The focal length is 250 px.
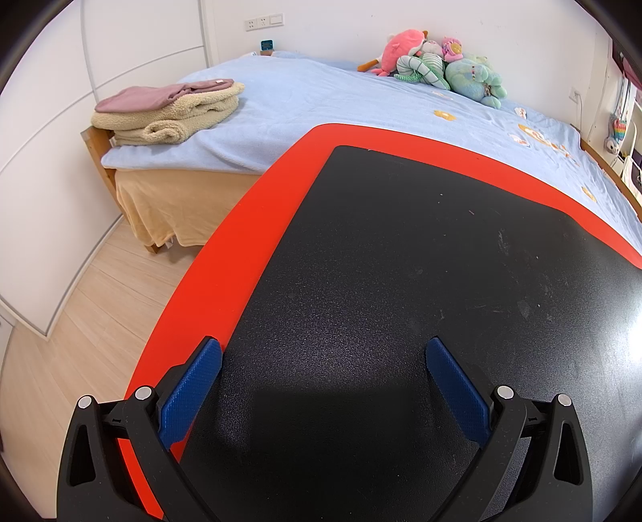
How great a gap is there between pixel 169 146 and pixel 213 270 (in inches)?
16.68

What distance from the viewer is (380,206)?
173 millimetres

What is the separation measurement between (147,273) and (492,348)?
3.143 ft

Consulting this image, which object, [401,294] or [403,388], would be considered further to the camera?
[401,294]

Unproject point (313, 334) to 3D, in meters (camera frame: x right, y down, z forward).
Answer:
(-0.005, 0.030, 0.118)

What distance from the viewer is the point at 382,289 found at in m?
0.13

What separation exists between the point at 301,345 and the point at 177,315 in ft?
0.25

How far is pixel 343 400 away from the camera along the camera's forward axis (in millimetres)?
99

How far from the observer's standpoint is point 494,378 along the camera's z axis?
99 millimetres

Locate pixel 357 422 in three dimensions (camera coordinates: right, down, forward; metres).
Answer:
(0.015, 0.066, 0.093)

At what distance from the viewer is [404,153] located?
8.84 inches

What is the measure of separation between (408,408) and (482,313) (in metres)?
0.07

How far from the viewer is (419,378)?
10.3cm

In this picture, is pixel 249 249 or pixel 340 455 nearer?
pixel 340 455

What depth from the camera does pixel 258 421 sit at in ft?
0.30

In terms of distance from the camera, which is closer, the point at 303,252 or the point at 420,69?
the point at 303,252

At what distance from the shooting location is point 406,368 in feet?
0.35

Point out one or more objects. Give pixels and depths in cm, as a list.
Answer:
- big bed (361, 105): 50.6 cm
